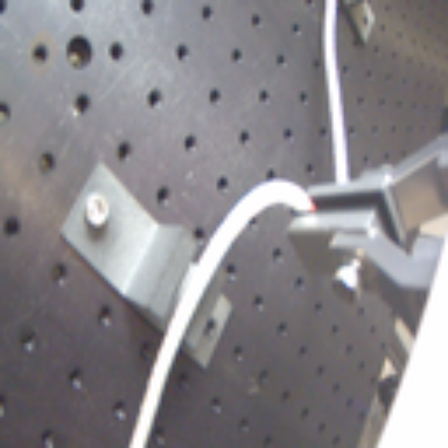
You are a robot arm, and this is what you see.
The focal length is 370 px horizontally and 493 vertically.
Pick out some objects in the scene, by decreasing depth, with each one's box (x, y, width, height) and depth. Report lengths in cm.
metal bracket: [63, 164, 168, 204]; 15.6 cm
silver screw: [88, 192, 20, 36]; 14.4 cm

